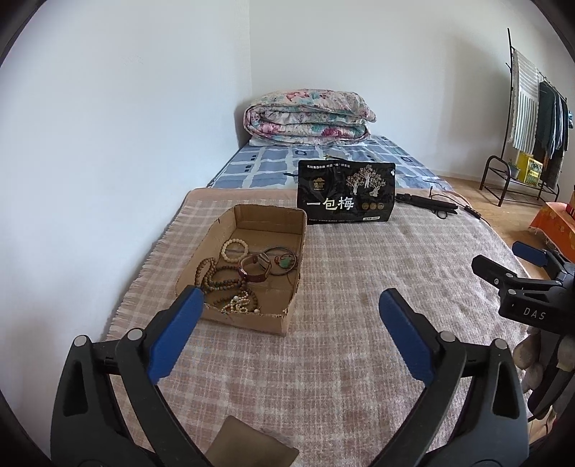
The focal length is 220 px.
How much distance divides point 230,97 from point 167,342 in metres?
1.19

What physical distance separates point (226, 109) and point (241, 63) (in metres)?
0.46

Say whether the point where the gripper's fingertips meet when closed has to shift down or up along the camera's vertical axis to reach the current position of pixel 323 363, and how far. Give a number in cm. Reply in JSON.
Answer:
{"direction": "down", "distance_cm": 14.8}

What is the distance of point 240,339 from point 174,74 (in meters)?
0.68

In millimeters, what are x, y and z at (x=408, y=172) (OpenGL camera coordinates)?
(533, 240, -870)

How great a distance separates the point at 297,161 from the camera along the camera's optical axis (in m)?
0.95

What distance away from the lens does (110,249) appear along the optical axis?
31.5cm

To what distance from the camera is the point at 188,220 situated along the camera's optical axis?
54.2 centimetres

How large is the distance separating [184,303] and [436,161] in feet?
7.16

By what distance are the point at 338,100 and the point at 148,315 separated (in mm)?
1212

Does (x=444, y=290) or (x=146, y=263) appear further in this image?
(x=146, y=263)

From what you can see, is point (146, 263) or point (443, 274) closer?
point (443, 274)

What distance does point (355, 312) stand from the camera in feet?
1.04

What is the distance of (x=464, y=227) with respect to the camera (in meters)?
0.49

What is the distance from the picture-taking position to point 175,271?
0.39 m

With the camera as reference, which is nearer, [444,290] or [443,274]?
[444,290]

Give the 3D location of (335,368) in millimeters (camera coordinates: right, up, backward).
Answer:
(62, -188, -245)

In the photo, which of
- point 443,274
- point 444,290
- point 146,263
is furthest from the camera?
point 146,263

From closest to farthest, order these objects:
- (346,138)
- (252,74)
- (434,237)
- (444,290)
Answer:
(444,290), (434,237), (346,138), (252,74)

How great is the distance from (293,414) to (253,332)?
0.448 ft

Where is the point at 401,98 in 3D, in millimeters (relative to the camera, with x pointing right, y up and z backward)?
(889, 1010, -1376)

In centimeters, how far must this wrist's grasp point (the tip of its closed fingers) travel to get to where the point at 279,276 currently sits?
25.9

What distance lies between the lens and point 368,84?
1.34 metres

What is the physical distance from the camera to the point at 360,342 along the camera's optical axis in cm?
27.4

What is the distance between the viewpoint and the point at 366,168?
0.47 metres

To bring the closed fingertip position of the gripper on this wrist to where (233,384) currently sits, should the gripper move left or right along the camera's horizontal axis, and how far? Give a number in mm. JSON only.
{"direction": "left", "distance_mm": 72}

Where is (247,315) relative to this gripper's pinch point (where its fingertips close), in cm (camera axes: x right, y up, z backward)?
(-5.2, -7.6, -12.6)
